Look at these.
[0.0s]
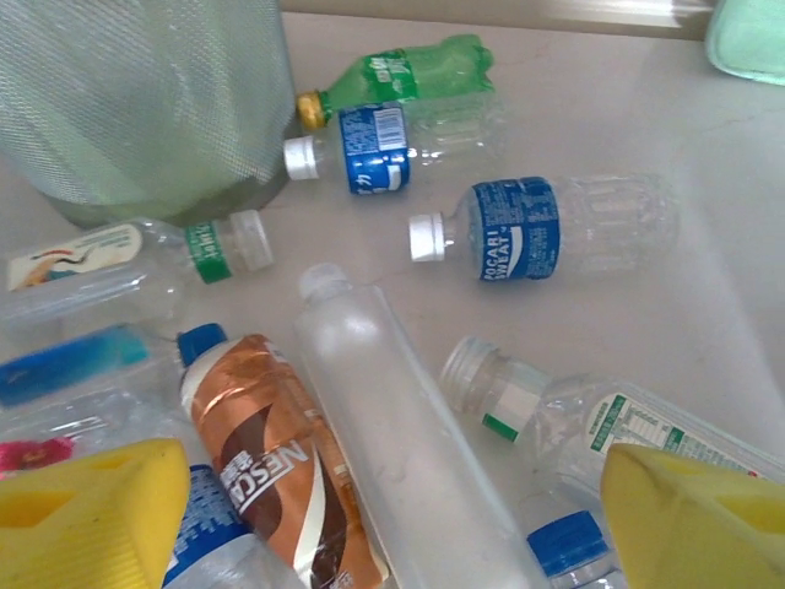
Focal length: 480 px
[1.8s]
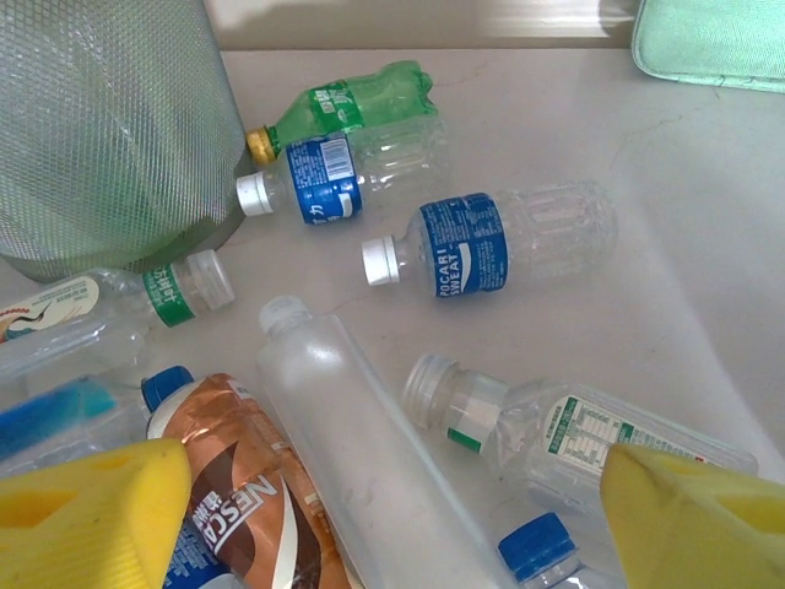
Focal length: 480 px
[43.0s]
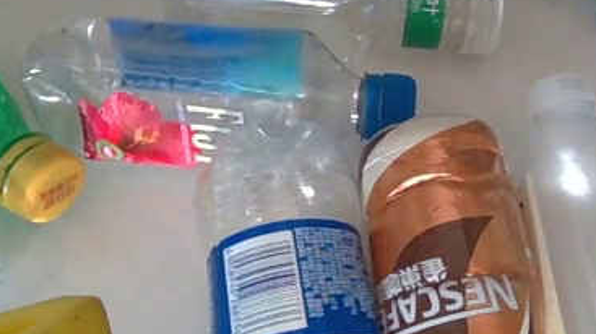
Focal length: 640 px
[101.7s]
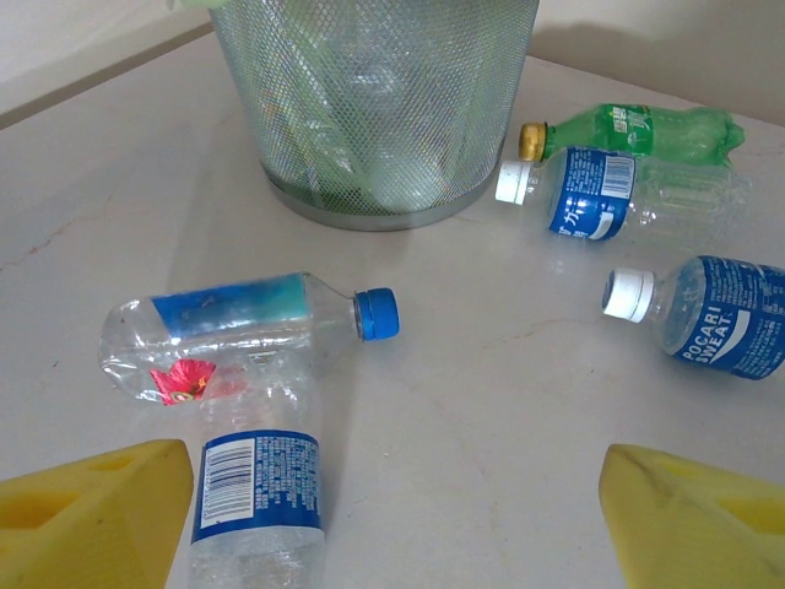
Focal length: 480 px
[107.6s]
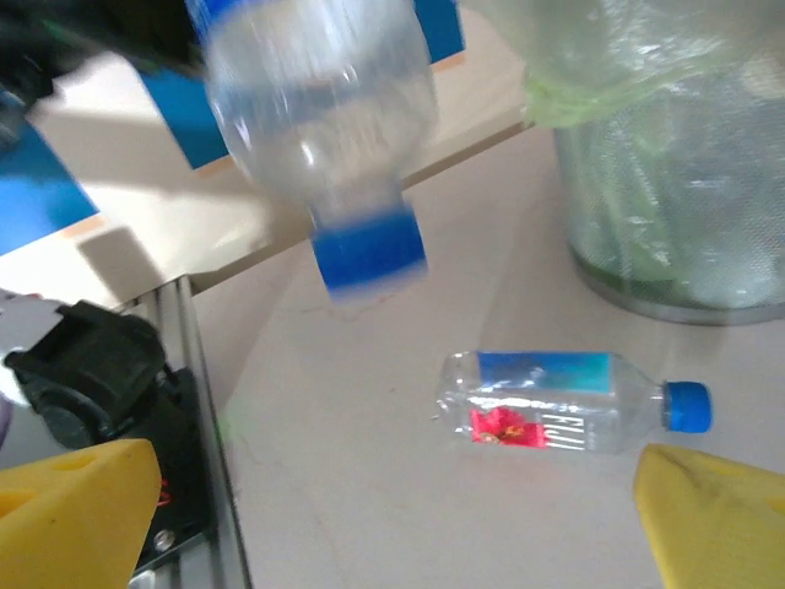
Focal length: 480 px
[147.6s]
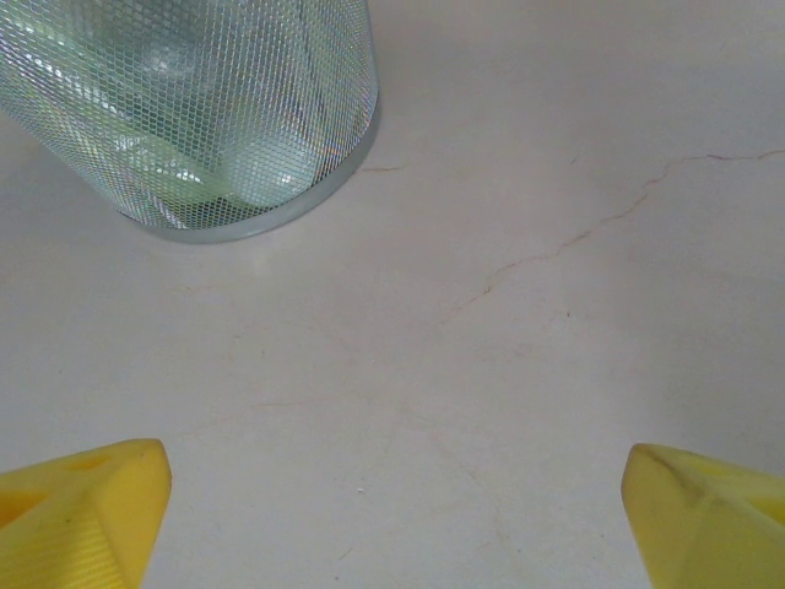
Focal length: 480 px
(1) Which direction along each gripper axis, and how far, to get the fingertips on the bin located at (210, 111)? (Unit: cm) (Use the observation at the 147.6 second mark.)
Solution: 9 left, 5 up, 18 forward
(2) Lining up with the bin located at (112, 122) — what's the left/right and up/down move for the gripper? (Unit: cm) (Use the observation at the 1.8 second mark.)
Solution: 16 left, 4 up
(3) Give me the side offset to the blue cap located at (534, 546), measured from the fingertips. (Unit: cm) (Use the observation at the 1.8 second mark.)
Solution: 6 right
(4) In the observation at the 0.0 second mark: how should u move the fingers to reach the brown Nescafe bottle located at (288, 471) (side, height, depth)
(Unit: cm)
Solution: 5 left, 10 down, 9 forward
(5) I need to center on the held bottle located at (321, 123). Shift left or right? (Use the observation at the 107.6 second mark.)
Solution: left
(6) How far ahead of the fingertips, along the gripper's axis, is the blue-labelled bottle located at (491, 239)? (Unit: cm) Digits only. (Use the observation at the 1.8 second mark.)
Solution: 21
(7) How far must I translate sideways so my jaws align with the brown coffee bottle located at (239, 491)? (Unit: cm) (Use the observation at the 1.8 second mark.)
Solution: 7 left
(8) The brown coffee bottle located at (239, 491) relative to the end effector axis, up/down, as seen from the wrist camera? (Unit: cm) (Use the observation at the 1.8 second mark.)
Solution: 11 down
